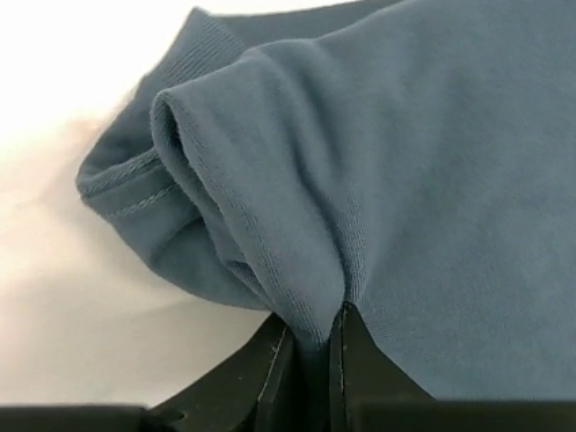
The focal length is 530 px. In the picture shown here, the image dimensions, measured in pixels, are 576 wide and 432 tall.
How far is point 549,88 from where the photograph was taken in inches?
6.29

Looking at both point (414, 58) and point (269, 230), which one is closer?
point (269, 230)

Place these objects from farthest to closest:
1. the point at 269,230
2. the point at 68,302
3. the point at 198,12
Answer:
the point at 68,302 > the point at 198,12 > the point at 269,230

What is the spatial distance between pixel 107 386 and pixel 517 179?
0.144m

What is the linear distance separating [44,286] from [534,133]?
157 mm

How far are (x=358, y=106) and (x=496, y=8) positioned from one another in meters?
0.054

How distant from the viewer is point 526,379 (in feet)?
0.519

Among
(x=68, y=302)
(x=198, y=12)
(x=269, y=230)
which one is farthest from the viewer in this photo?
(x=68, y=302)

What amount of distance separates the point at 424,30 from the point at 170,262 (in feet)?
0.311

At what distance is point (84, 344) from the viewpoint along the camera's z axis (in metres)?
0.168

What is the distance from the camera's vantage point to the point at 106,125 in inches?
6.46

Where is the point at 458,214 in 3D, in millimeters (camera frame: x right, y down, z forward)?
(50, 0, 153)

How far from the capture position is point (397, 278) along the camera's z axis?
147 millimetres

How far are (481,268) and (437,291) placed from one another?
0.016 m

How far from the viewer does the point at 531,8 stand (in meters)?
0.158

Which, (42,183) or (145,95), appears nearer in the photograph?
(145,95)

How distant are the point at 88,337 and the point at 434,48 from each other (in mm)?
135

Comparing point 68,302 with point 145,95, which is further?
point 68,302

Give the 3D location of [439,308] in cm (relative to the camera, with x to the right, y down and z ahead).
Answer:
(4.4, 2.7, 15.0)

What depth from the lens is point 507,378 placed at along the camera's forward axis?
0.157 metres

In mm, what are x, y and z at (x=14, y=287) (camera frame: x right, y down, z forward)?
(-82, 22, 166)

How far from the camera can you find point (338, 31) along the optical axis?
0.473 ft

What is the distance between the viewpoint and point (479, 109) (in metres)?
0.155
